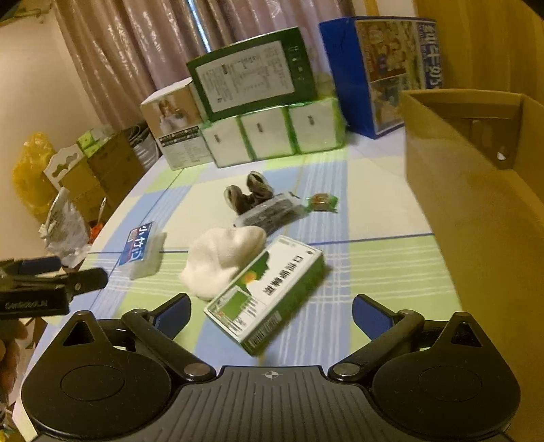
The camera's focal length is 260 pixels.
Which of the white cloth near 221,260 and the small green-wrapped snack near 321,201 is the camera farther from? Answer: I think the small green-wrapped snack.
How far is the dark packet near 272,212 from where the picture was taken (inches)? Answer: The camera is 12.2 in from the dark packet near 272,212.
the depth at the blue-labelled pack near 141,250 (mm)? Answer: 326 mm from the camera.
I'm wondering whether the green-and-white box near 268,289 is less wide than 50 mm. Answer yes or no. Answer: No.
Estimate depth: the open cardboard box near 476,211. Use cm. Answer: The depth is 13.5 cm.
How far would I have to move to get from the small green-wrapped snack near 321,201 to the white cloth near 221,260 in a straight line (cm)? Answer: The distance is about 14.5 cm.
